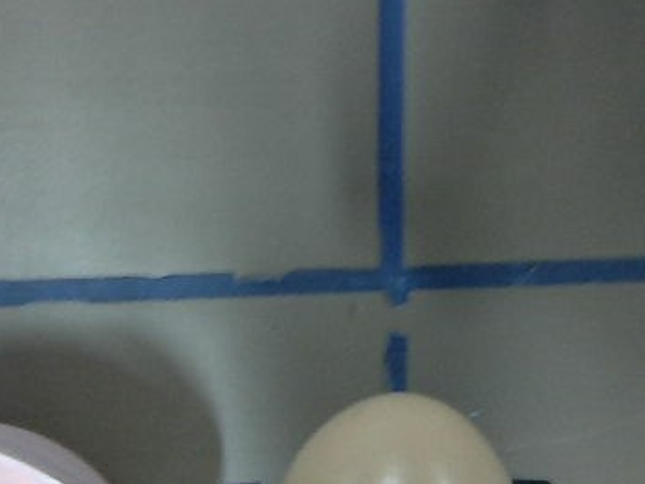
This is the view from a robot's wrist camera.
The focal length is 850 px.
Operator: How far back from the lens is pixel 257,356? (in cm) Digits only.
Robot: 33.7
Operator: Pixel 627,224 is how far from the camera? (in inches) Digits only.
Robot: 13.3
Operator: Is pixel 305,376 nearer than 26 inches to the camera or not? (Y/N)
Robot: Y
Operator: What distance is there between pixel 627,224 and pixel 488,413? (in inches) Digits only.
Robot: 3.7
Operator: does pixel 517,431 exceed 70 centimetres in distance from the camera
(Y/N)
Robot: N
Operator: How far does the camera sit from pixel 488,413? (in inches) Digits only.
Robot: 13.6
